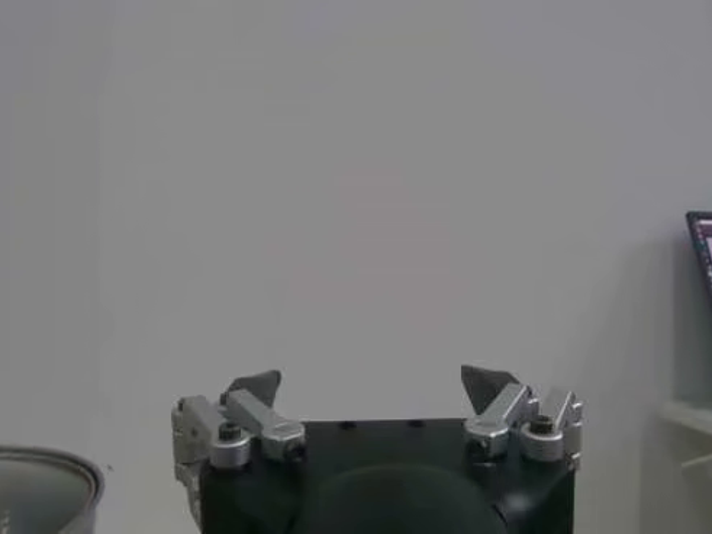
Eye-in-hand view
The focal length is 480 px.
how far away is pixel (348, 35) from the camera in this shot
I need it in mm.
About 638 mm
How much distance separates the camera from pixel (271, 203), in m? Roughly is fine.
About 0.62 m
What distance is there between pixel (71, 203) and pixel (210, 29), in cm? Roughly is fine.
About 29 cm
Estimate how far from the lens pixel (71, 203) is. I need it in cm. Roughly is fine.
About 61 cm
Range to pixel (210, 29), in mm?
About 633 mm
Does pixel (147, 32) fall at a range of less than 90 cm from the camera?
Yes
